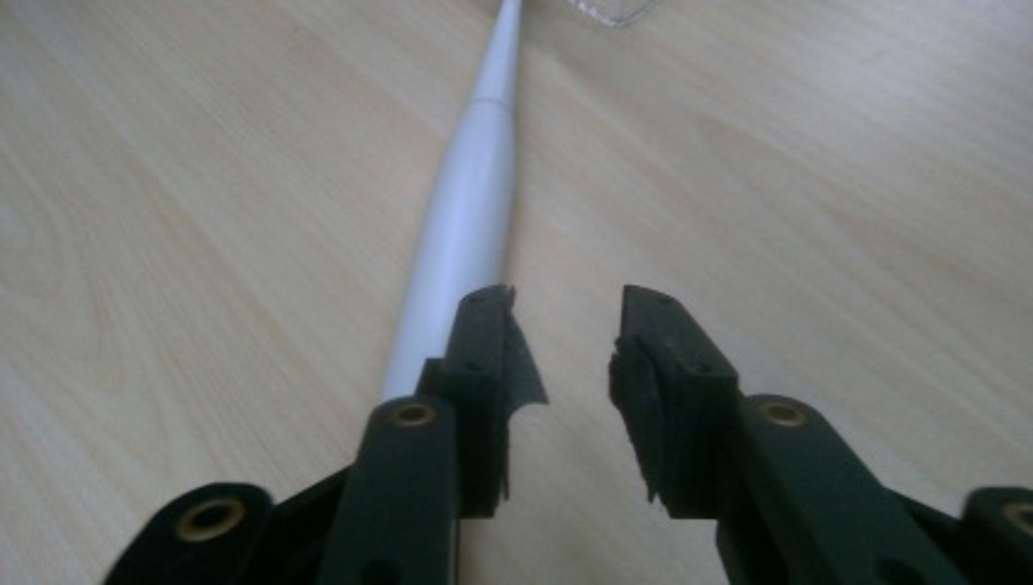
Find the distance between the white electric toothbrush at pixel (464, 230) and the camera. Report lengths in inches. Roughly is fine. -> 6 inches.
